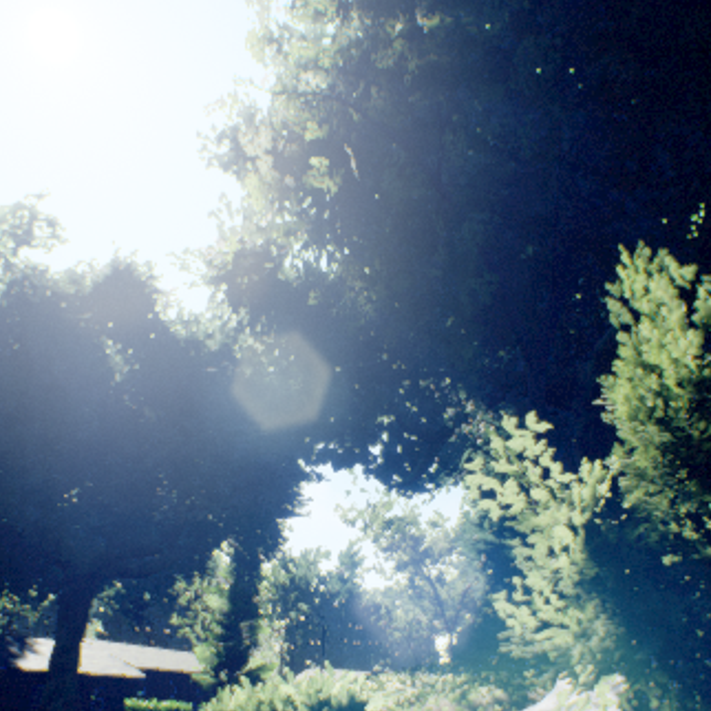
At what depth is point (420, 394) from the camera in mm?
24377

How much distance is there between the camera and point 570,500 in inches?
175

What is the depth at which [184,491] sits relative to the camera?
39727 millimetres

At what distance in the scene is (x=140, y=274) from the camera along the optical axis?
3770 centimetres

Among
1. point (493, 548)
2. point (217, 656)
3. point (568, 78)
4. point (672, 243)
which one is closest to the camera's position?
point (568, 78)

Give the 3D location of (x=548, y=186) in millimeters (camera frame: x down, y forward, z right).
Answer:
(-5416, 25275, 6492)

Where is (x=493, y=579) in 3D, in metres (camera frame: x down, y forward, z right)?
(11.99, 36.06, 7.31)

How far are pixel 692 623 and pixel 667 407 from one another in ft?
4.21

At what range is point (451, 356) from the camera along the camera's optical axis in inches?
955

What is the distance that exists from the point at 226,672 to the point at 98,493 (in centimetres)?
3762

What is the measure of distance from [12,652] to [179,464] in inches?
771

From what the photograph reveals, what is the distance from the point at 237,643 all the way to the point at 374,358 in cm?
5052

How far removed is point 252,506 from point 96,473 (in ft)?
30.5

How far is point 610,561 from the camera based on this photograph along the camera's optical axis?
4.04m

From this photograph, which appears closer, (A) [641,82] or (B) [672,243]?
(A) [641,82]

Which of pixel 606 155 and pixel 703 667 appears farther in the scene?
pixel 606 155

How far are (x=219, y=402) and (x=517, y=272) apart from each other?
16.6 metres

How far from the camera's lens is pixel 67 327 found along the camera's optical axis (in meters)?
36.8

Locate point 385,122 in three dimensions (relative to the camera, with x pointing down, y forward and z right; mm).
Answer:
(-7029, 23748, 911)

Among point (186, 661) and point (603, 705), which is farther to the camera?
point (186, 661)

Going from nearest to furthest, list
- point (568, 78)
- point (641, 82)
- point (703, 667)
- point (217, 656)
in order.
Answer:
point (703, 667), point (568, 78), point (641, 82), point (217, 656)

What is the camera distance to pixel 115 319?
38450 mm

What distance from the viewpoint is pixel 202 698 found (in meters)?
66.8
